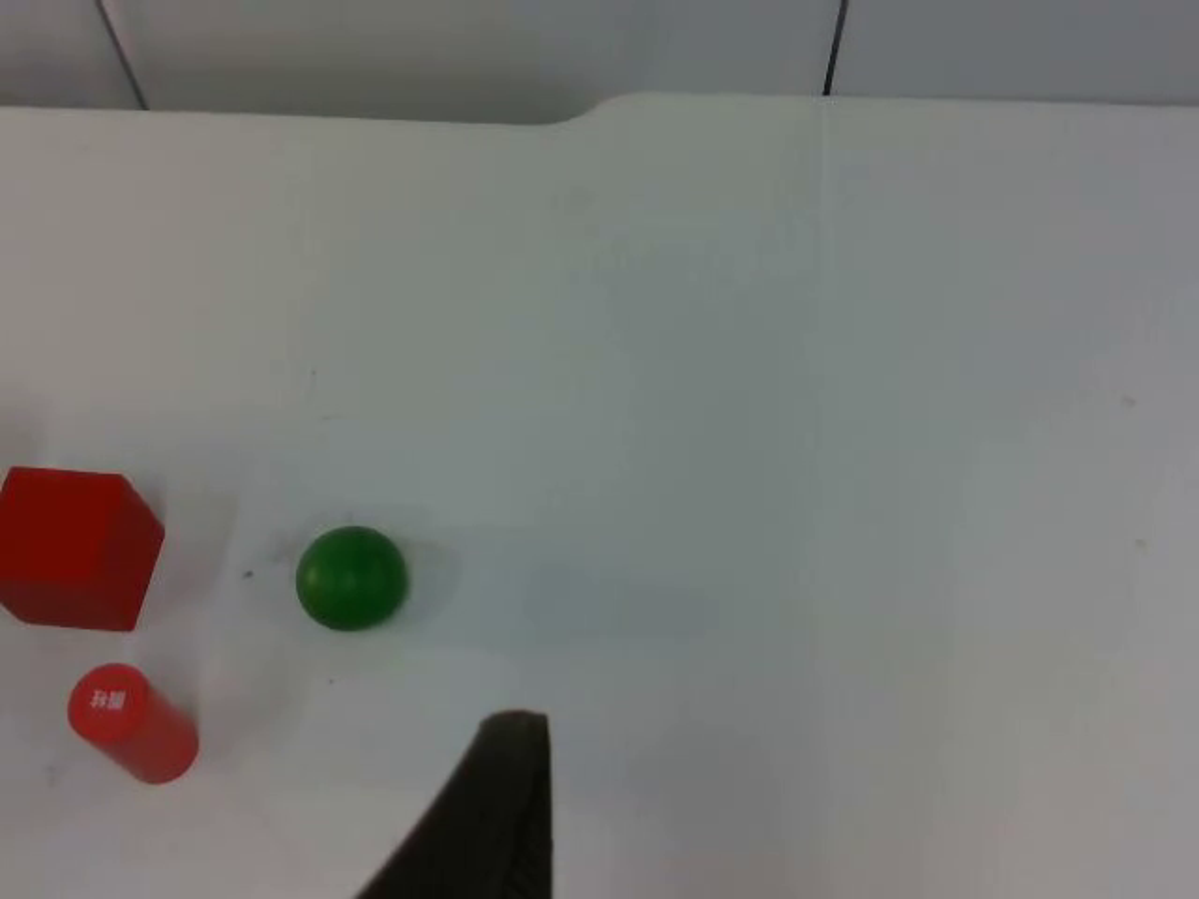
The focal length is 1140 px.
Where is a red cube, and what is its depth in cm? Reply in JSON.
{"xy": [75, 547], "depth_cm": 44.7}
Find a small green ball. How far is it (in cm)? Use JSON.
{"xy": [351, 579], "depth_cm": 45.5}
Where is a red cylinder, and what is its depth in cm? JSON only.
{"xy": [132, 723], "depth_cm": 40.1}
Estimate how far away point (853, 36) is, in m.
0.61
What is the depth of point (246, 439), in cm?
53.1
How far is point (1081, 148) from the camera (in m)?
0.63
